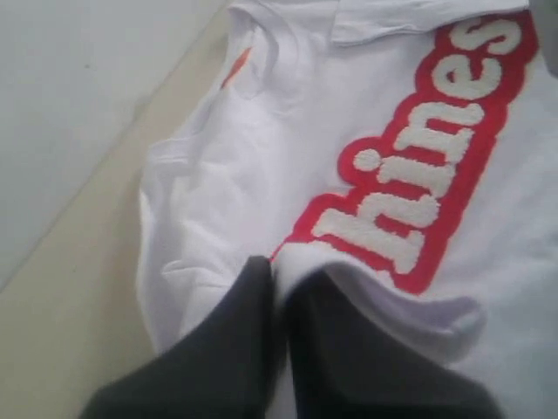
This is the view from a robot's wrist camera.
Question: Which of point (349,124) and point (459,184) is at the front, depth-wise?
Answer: point (459,184)

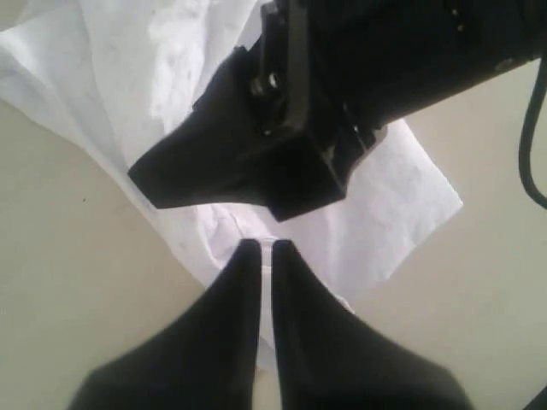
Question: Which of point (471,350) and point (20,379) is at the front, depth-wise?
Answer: point (20,379)

